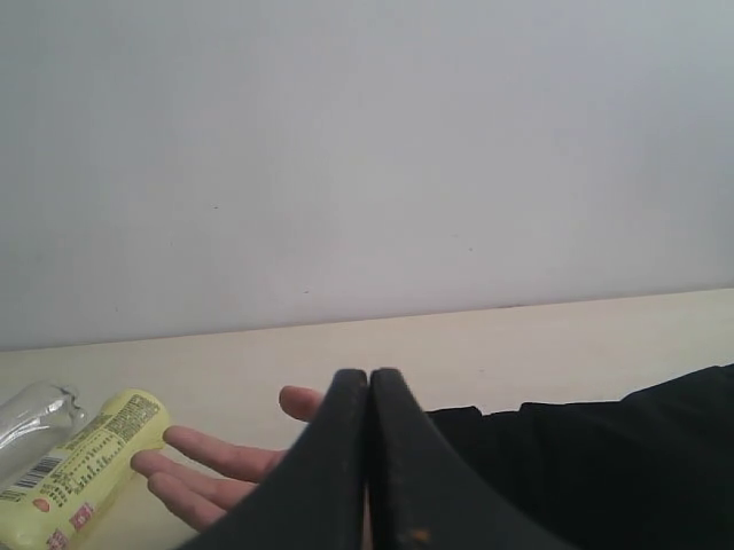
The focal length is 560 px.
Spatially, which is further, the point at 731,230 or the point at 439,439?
the point at 731,230

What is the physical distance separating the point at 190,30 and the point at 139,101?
0.321 feet

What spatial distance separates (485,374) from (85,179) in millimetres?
498

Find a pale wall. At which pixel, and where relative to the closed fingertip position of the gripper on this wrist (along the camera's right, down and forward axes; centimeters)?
[367, 149], offset (0.1, -15.2, 52.1)

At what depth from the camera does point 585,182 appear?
654 millimetres

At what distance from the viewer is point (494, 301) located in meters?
0.71

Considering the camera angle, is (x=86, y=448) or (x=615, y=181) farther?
(x=615, y=181)

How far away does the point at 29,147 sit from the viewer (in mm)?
646

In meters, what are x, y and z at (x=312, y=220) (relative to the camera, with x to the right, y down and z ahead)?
(-0.063, -0.039, 0.674)

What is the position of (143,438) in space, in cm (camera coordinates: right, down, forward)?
(-18.0, 15.1, 46.3)

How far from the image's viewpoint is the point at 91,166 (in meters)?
0.65

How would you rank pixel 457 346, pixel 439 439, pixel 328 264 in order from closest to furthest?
pixel 439 439, pixel 457 346, pixel 328 264

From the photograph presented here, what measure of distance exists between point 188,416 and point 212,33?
392 mm

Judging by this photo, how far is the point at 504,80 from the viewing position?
61.1cm

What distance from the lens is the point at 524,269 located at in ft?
2.28

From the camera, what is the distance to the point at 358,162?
0.65 meters

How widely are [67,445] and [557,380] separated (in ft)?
1.40

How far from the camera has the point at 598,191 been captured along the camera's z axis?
658 millimetres
